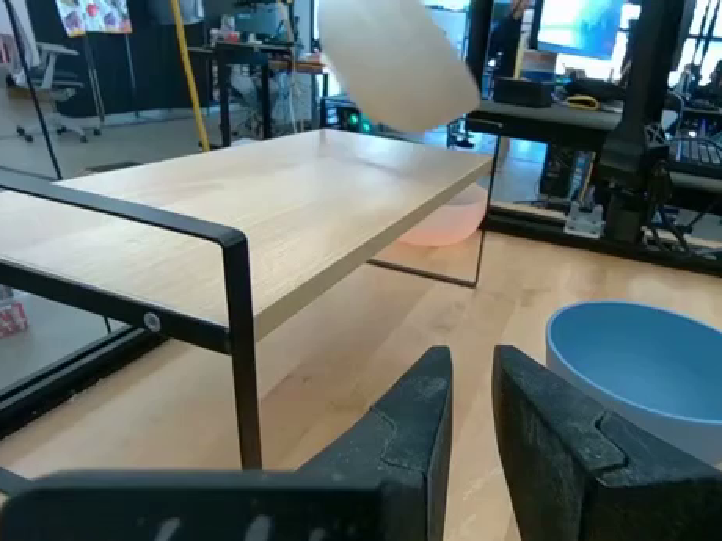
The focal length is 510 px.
fingertip-to-white bowl at (393, 63) lateral offset: left by 3.8 centimeters
